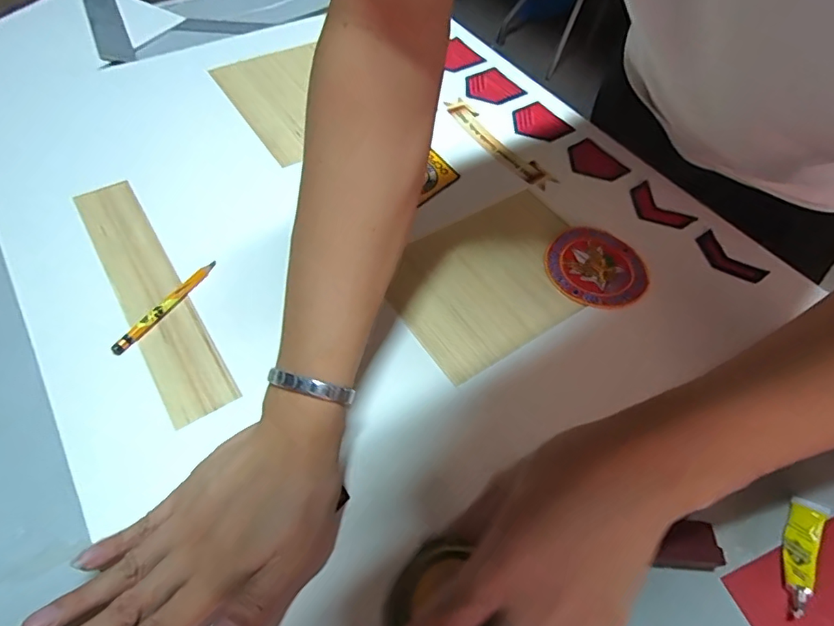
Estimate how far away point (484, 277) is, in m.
0.437
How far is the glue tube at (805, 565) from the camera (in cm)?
32.0
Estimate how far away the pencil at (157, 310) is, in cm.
39.8
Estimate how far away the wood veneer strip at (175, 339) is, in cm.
41.1
